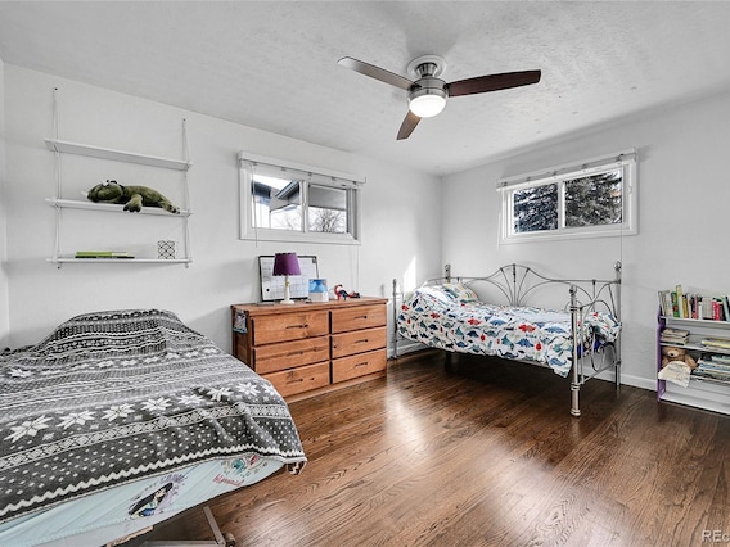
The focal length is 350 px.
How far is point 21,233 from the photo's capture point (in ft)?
7.77

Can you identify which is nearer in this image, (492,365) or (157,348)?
(157,348)

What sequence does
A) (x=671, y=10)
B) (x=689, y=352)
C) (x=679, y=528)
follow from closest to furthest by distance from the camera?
(x=679, y=528), (x=671, y=10), (x=689, y=352)

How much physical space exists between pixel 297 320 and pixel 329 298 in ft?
2.37

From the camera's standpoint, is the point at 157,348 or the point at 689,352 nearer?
the point at 157,348

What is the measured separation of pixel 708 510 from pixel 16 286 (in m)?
4.03

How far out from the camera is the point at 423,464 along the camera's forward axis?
6.57ft

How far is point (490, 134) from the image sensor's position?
11.2 ft

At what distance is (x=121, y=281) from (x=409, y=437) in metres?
2.38

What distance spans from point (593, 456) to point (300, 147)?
348 cm

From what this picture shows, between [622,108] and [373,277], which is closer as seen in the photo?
[622,108]

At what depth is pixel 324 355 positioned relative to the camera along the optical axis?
10.4 feet

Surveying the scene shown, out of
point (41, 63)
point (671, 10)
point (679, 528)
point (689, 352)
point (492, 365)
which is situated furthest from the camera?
point (492, 365)

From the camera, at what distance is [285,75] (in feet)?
7.95

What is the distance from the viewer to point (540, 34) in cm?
197

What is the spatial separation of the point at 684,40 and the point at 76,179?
398 centimetres

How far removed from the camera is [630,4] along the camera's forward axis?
174cm

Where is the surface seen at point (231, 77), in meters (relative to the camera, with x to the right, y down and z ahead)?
(-0.92, -1.36, 2.46)

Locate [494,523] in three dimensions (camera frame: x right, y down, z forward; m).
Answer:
(0.57, 1.09, 1.53)

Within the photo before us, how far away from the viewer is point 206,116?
306cm

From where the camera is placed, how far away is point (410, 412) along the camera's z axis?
2.72 meters

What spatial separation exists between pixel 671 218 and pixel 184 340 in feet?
12.9

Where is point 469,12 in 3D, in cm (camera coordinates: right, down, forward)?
(54, -135, 180)
